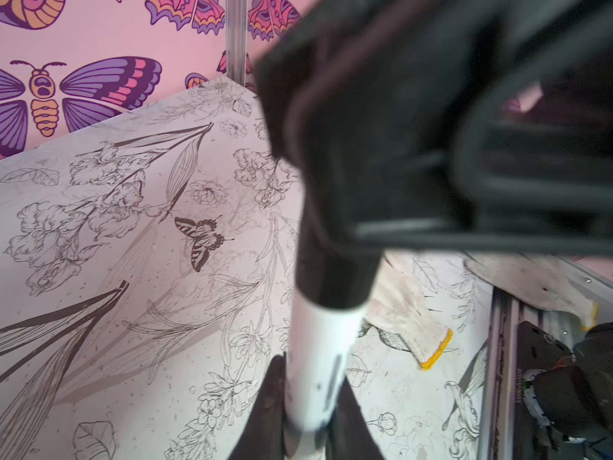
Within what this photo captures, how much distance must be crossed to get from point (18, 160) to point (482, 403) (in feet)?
2.303

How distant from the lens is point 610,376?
0.797ft

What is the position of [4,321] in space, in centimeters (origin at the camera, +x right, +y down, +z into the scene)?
(-30.8, 8.7, 26.1)

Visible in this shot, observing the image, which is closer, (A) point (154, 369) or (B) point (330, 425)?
(B) point (330, 425)

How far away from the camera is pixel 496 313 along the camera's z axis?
40.2 centimetres

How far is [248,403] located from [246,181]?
306 millimetres

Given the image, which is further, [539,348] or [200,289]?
[539,348]

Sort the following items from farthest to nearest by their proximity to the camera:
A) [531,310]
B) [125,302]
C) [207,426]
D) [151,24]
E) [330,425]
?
1. [151,24]
2. [531,310]
3. [125,302]
4. [207,426]
5. [330,425]

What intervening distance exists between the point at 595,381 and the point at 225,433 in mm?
354

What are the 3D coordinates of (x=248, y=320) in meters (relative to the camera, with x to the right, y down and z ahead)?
(-0.070, 0.102, 0.315)

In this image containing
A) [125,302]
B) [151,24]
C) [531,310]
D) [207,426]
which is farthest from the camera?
[151,24]

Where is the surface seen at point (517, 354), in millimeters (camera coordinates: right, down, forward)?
(292, 161, 364)

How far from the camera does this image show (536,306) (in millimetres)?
417

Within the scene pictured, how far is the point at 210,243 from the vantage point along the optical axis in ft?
1.194

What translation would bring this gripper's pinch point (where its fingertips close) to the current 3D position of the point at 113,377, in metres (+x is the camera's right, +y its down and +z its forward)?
(-0.189, 0.087, 0.160)

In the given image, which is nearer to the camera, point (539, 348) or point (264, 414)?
point (264, 414)

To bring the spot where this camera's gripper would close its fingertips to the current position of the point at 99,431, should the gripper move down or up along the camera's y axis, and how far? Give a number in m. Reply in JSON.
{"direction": "down", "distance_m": 0.119}

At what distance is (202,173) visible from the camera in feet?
1.429

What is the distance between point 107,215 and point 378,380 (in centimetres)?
40.6

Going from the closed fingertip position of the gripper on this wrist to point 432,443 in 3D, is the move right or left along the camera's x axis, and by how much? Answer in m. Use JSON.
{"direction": "right", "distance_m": 0.139}

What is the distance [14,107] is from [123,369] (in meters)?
0.388

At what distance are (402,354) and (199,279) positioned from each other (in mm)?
275

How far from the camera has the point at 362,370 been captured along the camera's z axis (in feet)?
1.023

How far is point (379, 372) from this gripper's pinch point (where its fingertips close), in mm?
262

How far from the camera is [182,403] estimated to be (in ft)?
0.842

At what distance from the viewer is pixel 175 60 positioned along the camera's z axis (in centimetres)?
52.5

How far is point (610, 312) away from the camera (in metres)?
0.445
